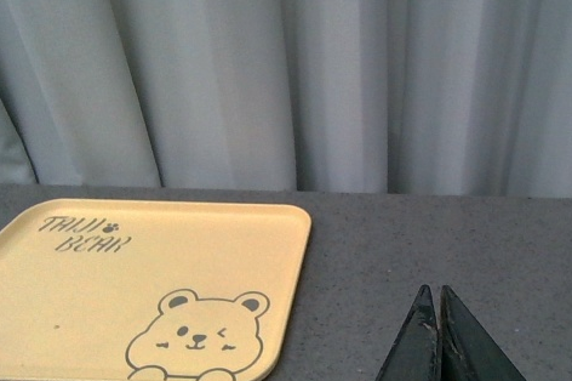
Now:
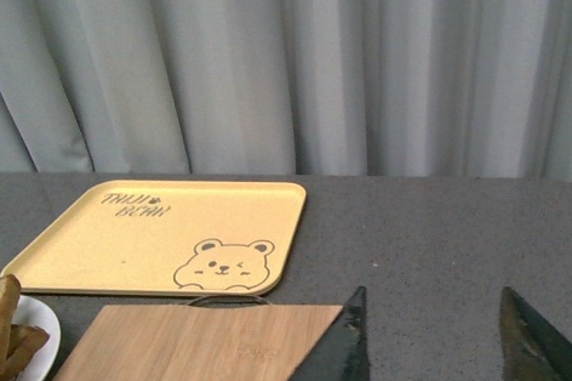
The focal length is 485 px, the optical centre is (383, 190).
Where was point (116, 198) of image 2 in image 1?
[60, 223]
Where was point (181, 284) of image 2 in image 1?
[135, 366]
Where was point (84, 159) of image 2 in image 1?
[23, 167]
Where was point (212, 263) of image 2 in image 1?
[182, 330]
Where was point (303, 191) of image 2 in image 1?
[307, 216]
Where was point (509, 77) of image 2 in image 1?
out of view
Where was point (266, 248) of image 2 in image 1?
[258, 304]
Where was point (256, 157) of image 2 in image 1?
[245, 169]
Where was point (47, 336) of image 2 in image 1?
out of view
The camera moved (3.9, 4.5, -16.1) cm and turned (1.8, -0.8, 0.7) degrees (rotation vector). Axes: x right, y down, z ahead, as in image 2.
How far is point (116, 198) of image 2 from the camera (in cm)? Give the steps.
Match in image 1: (60, 223)
Lens distortion: small
Without the rotation = (60, 223) rotated by (-1.8, 0.8, -0.7) degrees = (69, 242)
Shift in x = 69 - 116 = -47 px
Pixels from centre = 69 - 383 = -314 px
Depth = (focal length * move right - pixels from centre * move ahead) / shift = (485 * 3.9 - (-314) * (-16.1)) / (-47) = (1891.5 - 5055.4) / (-47) = -3163.9 / (-47) = 67.3 cm
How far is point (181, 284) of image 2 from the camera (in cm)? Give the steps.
Match in image 1: (135, 366)
Lens distortion: small
Without the rotation = (135, 366) rotated by (-1.8, 0.8, -0.7) degrees = (143, 385)
Shift in y = 385 - 284 = 101 px
Pixels from centre = 385 - 190 = 195 px
Depth = (focal length * move down - pixels from centre * move ahead) / shift = (485 * 4.5 - 195 * (-16.1)) / 101 = (2182.5 - (-3139.5)) / 101 = 5322 / 101 = 52.7 cm
